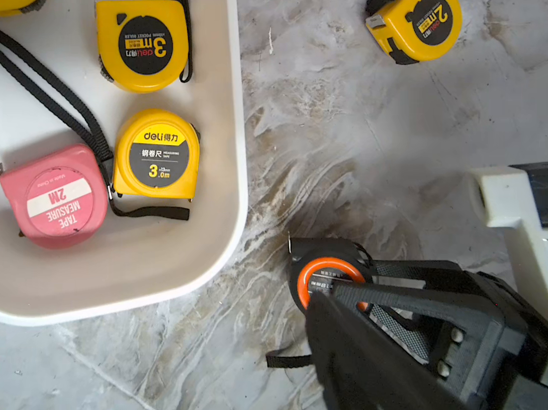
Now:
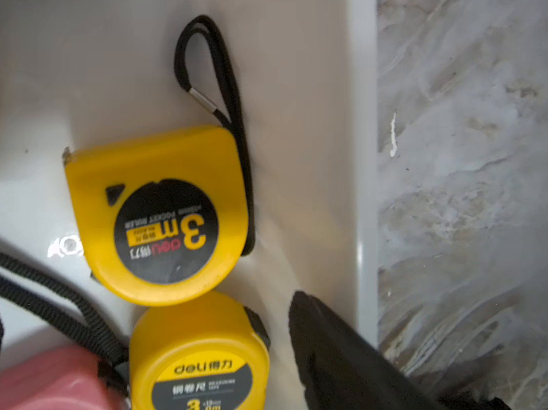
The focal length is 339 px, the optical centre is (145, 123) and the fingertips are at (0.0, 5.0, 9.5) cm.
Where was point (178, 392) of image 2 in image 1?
[145, 154]
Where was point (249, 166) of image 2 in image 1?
[190, 23]
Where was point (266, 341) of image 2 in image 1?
[198, 135]
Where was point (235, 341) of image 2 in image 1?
[179, 122]
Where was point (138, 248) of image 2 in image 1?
[130, 51]
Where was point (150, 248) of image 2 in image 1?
[136, 52]
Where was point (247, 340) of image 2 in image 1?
[186, 125]
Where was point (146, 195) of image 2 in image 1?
[137, 22]
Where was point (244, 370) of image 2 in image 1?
[184, 146]
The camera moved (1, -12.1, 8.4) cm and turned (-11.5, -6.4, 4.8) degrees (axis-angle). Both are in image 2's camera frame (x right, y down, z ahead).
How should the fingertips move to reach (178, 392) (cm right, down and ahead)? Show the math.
Match in image 1: (145, 154)
Lens distortion: small
Without the rotation = (145, 154) rotated by (11.5, 6.4, -4.8) degrees = (183, 84)
Disparity in y = 84 - 392 = -308 px
Pixels from centre = 84 - 123 = -39 px
Depth = (focal length · move down - pixels from centre · move ahead) / disparity = (339 · (-12.1) - (-39) · 8.4) / (-308) = (-4101.9 - (-327.6)) / (-308) = -3774.3 / (-308) = 12.3 cm
Right of the camera ≈ 1.2 cm
Down from the camera ≈ 9.1 cm
From the fingertips = (right, down, depth) - fingertips = (1.2, 9.1, 12.3) - (0.0, 5.0, 9.5) = (1.2, 4.1, 2.8) cm
Between the fingers? no
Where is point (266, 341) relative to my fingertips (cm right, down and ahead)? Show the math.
Match in image 1: (198, 135)
Lens distortion: small
Without the rotation = (198, 135) rotated by (11.5, 6.4, -4.8) degrees = (237, 60)
Disparity in y = 60 - 341 = -281 px
Pixels from centre = 60 - 123 = -63 px
Depth = (focal length · move down - pixels from centre · move ahead) / disparity = (339 · (-12.1) - (-63) · 8.4) / (-281) = (-4101.9 - (-529.2)) / (-281) = -3572.7 / (-281) = 12.7 cm
Right of the camera ≈ 4.6 cm
Down from the camera ≈ 7.6 cm
From the fingertips = (right, down, depth) - fingertips = (4.6, 7.6, 12.7) - (0.0, 5.0, 9.5) = (4.6, 2.6, 3.2) cm
Between the fingers? no
